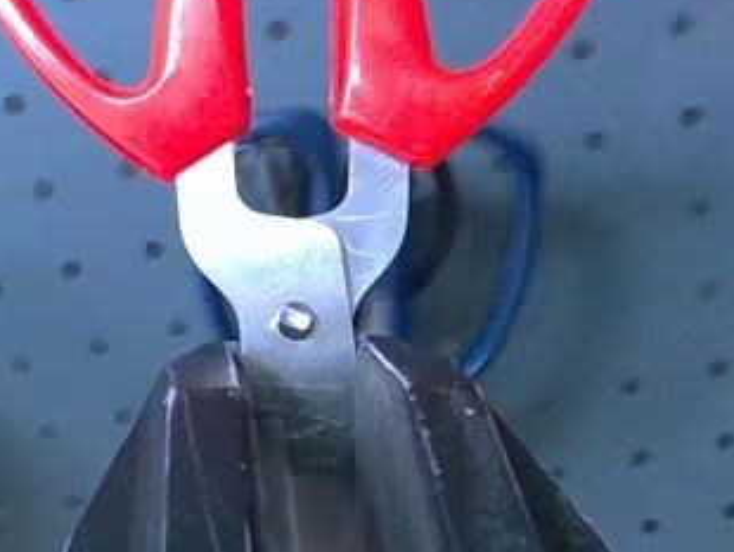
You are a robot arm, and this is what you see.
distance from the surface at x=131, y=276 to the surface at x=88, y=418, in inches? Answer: Roughly 1.9in.
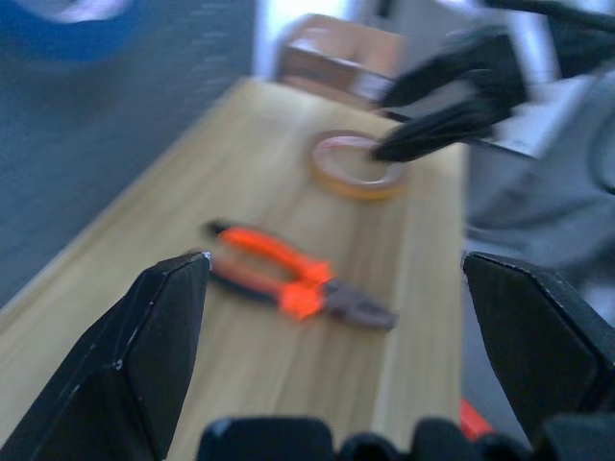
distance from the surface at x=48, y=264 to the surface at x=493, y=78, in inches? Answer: Roughly 12.1in.
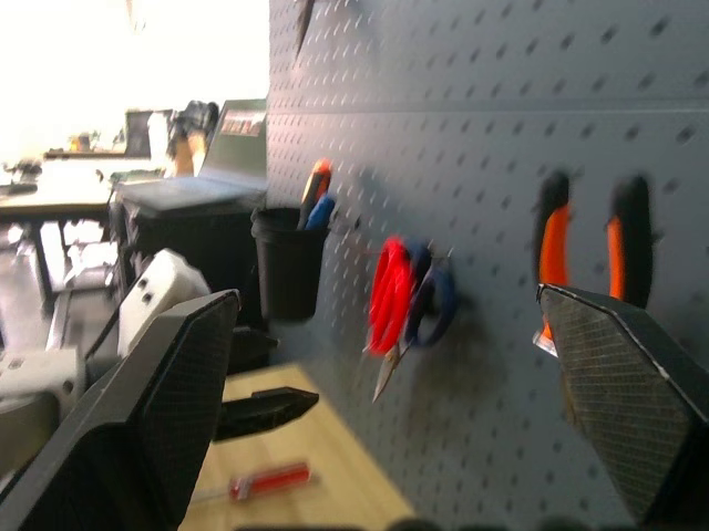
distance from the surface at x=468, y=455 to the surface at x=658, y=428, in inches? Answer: Roughly 12.2in.
